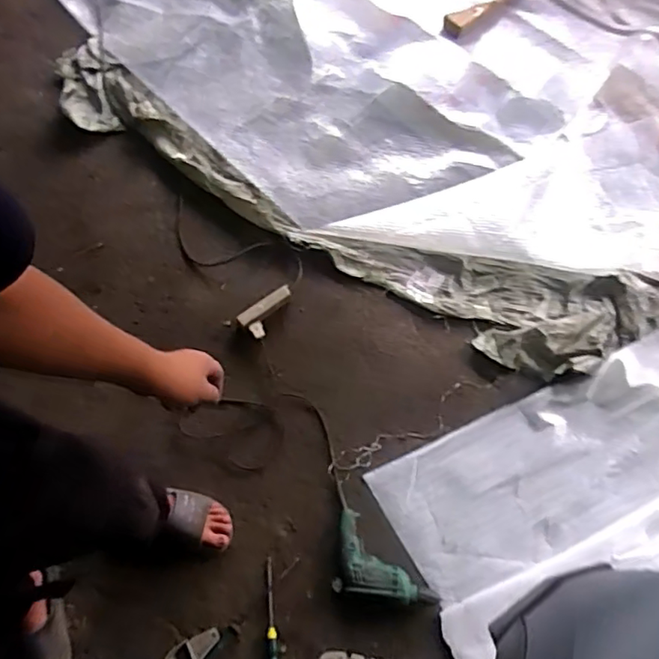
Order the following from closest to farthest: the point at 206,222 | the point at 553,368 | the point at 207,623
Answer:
the point at 207,623 < the point at 553,368 < the point at 206,222

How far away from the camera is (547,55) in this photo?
69.64 inches

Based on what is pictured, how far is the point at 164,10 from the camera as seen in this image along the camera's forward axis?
1883 millimetres

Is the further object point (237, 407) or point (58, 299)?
point (237, 407)

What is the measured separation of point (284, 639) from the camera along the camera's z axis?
1256 mm

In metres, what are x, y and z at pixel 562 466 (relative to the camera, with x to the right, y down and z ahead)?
(0.564, 0.332, 1.399)

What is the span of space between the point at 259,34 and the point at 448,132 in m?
0.685

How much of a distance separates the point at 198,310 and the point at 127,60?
89.5 centimetres

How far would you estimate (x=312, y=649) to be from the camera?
1.248 metres

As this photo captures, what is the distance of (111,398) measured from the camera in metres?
1.400

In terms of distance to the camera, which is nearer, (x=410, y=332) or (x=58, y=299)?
(x=58, y=299)

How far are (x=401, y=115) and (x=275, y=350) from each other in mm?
807

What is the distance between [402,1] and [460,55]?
268 millimetres

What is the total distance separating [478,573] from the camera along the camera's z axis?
1.310 meters

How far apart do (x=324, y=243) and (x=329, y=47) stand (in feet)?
2.235

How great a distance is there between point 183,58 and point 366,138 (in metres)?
0.638

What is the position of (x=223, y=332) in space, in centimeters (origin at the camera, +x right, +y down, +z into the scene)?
(-27.8, 0.7, 151.5)

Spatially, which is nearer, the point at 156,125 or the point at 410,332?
the point at 410,332

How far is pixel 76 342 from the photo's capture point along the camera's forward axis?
0.557m

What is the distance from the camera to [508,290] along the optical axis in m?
1.548

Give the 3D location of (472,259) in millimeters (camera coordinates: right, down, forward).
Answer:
(386, -190, 1567)

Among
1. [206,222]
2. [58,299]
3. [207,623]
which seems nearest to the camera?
[58,299]

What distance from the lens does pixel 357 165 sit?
1.678 m
